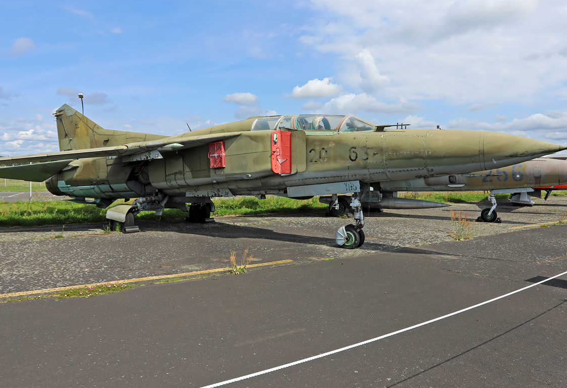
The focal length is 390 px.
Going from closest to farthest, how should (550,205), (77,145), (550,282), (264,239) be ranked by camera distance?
(550,282) → (264,239) → (77,145) → (550,205)

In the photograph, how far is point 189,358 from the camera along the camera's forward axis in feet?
11.7

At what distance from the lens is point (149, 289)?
18.9ft

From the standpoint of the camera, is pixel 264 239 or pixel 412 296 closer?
pixel 412 296

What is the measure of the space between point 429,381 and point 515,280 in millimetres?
4017

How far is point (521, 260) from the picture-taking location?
26.2ft

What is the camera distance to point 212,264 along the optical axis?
24.8 feet

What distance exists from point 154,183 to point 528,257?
10.5 m

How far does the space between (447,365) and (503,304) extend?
2.20 m

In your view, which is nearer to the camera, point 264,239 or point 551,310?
point 551,310

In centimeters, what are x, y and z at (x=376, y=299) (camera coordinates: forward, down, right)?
(533, 142, 124)

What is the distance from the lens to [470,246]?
9.66 m

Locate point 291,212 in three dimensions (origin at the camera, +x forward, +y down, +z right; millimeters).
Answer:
(18549, 838, 376)

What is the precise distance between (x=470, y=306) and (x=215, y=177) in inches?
303

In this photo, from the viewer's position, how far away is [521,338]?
4110 millimetres

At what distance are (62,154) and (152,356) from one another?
887 centimetres

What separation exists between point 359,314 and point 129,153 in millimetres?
9430

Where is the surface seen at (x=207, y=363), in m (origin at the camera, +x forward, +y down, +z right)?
(3.48, 1.48, -0.67)

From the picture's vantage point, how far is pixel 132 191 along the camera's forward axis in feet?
42.9

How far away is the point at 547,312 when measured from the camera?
4.91 metres

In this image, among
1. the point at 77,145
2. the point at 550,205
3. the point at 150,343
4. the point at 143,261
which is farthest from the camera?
the point at 550,205

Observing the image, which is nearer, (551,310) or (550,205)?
(551,310)

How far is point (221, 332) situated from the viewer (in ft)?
13.7
